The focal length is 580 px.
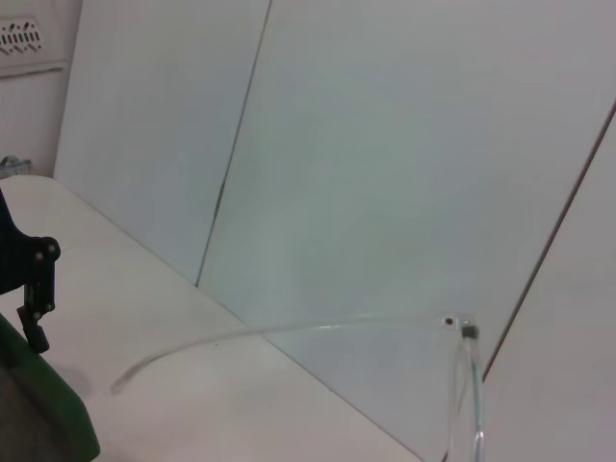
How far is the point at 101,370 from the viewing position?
0.572m

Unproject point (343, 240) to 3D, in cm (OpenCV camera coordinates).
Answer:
(2.9, 0.8, 58.3)

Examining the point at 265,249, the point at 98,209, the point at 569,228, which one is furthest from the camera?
the point at 98,209

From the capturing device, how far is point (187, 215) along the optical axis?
0.759m

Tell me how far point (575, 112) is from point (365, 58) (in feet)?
0.669

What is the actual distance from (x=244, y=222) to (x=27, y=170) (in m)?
0.526

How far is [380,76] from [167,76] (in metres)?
0.344

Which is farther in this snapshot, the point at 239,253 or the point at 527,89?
the point at 239,253

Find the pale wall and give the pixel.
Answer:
(404, 143)

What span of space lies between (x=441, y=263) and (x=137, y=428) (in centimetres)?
30.3

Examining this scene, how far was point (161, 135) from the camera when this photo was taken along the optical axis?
784 millimetres

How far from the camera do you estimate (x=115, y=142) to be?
0.884 metres

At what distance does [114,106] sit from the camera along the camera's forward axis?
2.865ft

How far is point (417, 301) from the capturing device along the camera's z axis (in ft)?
1.742

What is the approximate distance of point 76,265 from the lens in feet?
2.463

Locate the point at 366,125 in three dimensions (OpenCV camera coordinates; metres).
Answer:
(0.049, -0.102, 0.555)

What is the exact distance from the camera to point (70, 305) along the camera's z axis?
25.99 inches

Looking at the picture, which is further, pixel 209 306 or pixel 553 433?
pixel 209 306

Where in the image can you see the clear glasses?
(364, 321)
